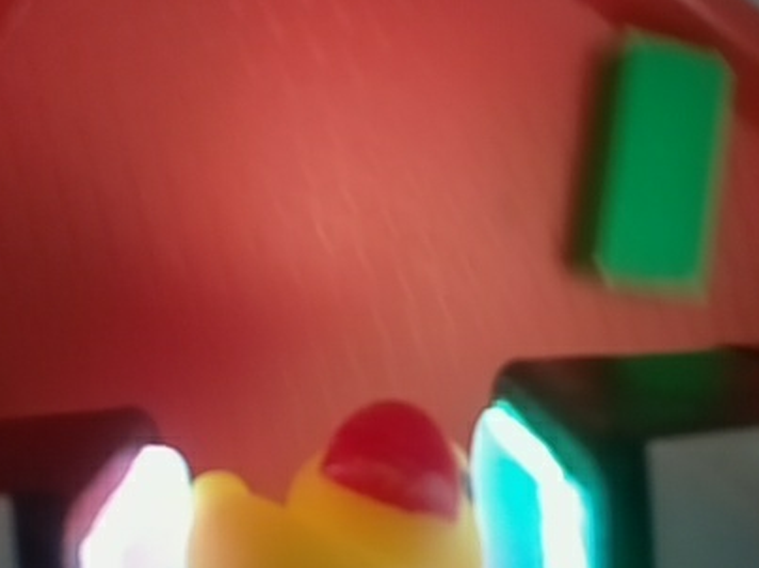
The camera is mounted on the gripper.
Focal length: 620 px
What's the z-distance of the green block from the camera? ~145 mm
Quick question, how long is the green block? ~60 mm
